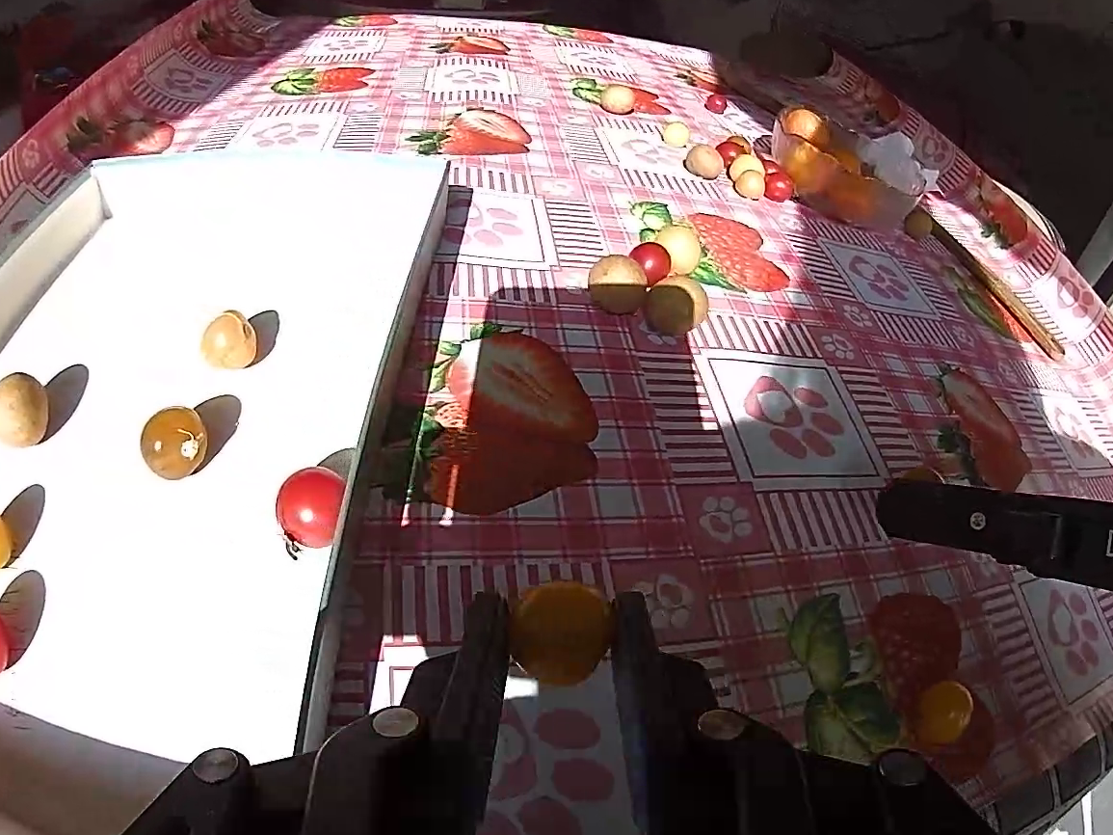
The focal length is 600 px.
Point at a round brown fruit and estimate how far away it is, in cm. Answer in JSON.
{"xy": [615, 283], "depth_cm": 23.3}
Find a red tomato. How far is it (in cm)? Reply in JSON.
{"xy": [310, 497], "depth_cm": 14.7}
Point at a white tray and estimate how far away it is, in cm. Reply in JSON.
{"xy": [181, 635], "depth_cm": 13.3}
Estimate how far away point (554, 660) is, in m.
0.11
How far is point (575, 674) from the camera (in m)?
0.11
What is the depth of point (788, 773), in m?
0.07
